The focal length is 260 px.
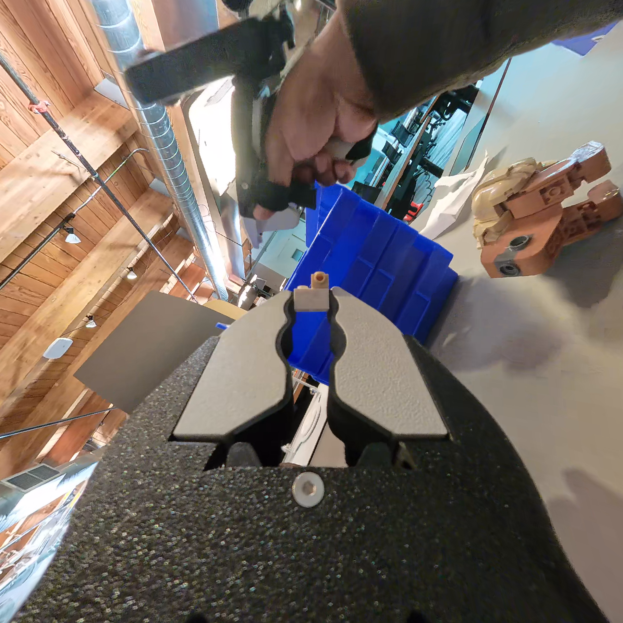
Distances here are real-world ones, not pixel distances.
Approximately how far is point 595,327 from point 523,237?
0.068 m

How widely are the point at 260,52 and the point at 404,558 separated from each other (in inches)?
10.77

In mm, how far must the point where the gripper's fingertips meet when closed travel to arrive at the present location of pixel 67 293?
4019

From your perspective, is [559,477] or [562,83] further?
[562,83]

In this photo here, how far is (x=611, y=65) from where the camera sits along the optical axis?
268 mm

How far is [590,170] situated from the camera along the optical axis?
0.543ft

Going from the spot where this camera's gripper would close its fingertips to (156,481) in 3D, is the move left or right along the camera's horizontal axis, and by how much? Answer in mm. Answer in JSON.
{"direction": "left", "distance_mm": 32}

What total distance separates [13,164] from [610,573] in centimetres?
335.0

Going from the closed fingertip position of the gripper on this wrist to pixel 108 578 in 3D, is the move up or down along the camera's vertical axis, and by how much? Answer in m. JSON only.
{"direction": "down", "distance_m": 0.050}

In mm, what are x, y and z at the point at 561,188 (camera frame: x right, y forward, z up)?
(167, 174, 82)

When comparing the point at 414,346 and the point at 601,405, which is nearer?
the point at 414,346

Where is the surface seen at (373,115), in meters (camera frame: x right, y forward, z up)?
(0.046, 0.193, 0.145)

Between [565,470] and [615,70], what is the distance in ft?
1.249

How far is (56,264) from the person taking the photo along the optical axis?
112.81 inches

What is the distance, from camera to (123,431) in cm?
6.4

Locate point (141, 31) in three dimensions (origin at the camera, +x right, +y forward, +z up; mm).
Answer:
(-1239, 1902, 2039)

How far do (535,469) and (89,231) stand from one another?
159.83 inches

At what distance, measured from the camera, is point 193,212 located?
3264mm

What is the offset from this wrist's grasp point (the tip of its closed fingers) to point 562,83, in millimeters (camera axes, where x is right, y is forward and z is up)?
(327, 196, 286)

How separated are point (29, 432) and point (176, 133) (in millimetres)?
4409

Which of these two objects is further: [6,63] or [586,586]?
[6,63]

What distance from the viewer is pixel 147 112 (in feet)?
6.510

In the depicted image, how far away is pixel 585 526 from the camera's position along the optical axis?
0.386 feet

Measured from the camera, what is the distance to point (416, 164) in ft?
8.123

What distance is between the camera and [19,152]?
2.053 m

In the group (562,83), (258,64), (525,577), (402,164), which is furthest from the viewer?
(402,164)

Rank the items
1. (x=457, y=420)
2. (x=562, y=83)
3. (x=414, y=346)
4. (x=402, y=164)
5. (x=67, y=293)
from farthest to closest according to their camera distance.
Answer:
(x=67, y=293) > (x=402, y=164) > (x=562, y=83) > (x=414, y=346) > (x=457, y=420)
